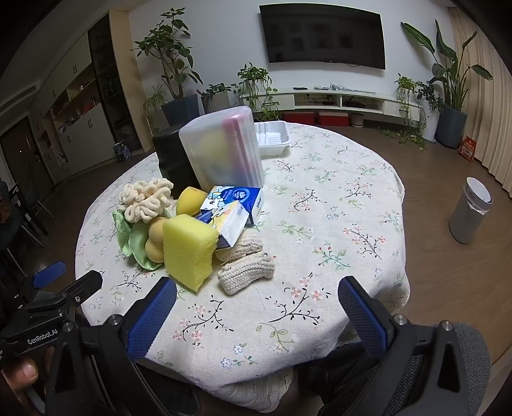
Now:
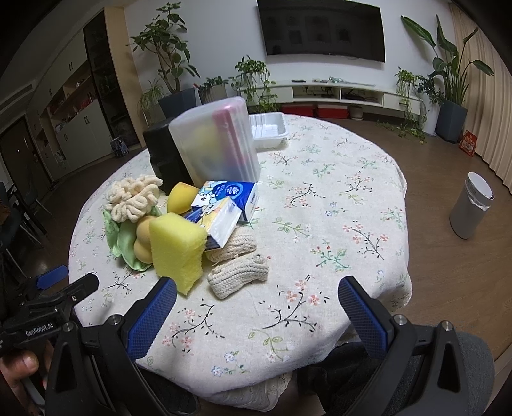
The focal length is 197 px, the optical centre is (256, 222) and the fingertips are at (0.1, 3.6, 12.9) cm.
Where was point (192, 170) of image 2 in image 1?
[200, 175]
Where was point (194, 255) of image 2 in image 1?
[206, 254]
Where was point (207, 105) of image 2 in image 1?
[214, 113]
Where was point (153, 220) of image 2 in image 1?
[167, 221]
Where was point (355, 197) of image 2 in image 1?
[355, 202]
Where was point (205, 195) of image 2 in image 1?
[213, 199]
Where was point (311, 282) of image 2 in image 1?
[314, 280]
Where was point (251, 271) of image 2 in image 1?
[258, 269]
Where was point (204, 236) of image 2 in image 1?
[216, 236]
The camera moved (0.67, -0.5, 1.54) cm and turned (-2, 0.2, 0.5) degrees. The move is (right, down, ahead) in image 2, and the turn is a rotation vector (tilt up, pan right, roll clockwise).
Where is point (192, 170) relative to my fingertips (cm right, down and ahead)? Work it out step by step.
Match in image 1: (200, 175)
Lens distortion: small
With the camera's turn undone = (200, 175) rotated by (2, -0.2, -0.5) degrees = (198, 168)
Disparity in x = 198 - 192 = 6 px, too small to triangulate
Depth ≈ 26.9 cm
Right of the camera ≈ -9.4 cm
Down from the camera ≈ -7.6 cm
Offset = (right, down, depth) - fingertips = (-9.4, -7.6, 26.9) - (0.1, 3.6, 12.9) = (-9.5, -11.2, 14.0) cm
Between the fingers? no
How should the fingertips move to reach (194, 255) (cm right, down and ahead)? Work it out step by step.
Match in image 1: (206, 254)
Lens distortion: too large to triangulate
Depth ≈ 15.6 cm
Right of the camera ≈ -5.2 cm
Down from the camera ≈ 2.8 cm
Offset = (right, down, depth) - fingertips = (-5.2, 2.8, 15.6) - (0.1, 3.6, 12.9) = (-5.3, -0.8, 2.7) cm
Between the fingers? no
